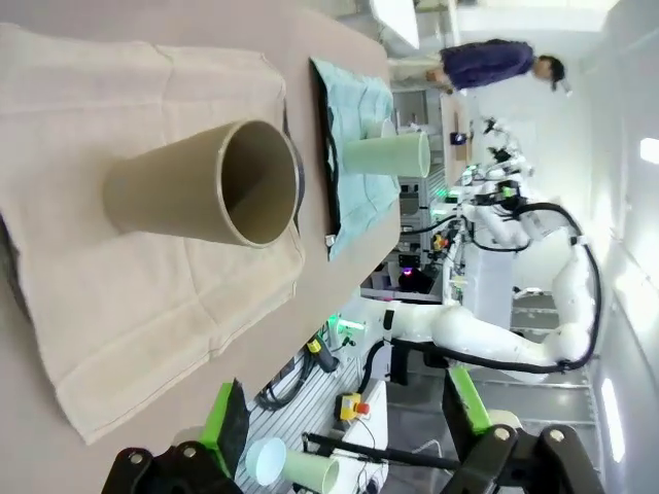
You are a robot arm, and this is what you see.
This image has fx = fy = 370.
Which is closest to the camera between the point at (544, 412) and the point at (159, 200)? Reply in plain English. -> It's the point at (159, 200).
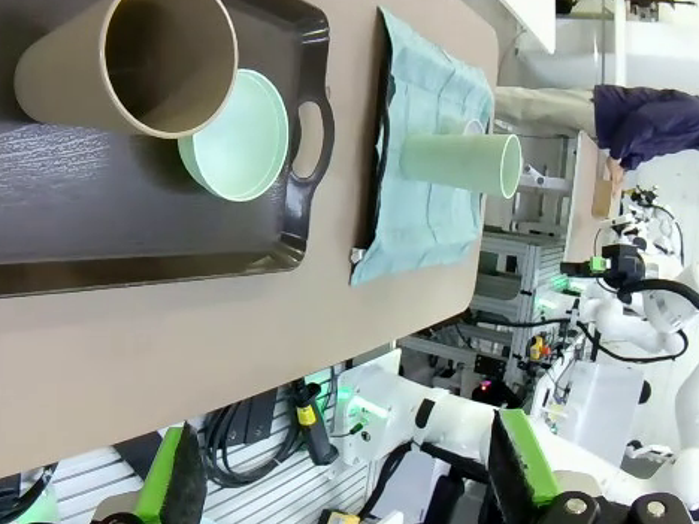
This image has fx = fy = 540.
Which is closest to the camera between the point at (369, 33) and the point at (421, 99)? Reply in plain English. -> It's the point at (369, 33).
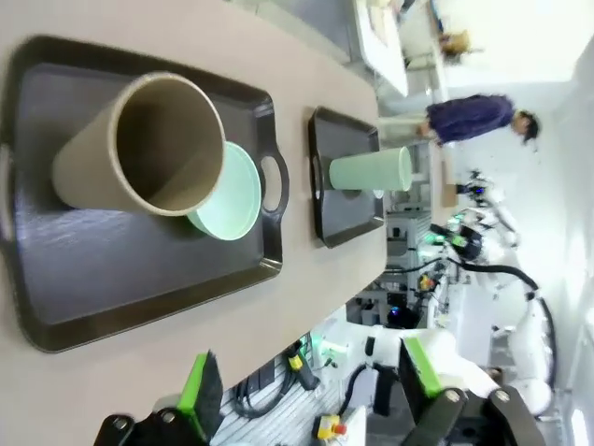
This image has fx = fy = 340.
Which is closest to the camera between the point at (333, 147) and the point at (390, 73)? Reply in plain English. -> It's the point at (333, 147).
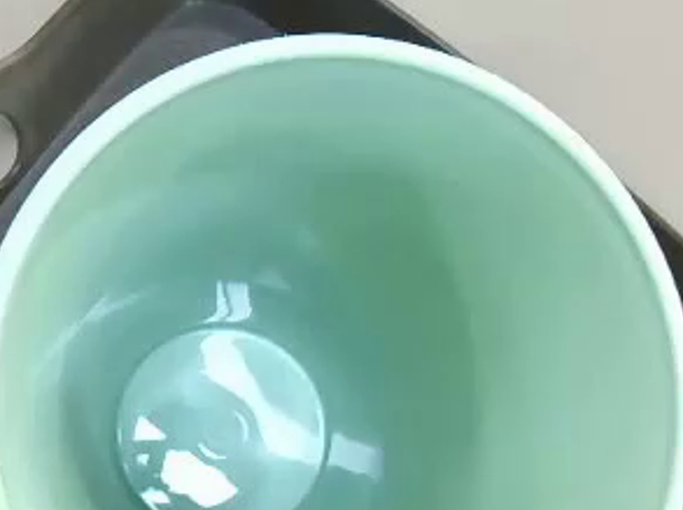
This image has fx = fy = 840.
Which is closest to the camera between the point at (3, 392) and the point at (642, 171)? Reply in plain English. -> It's the point at (3, 392).
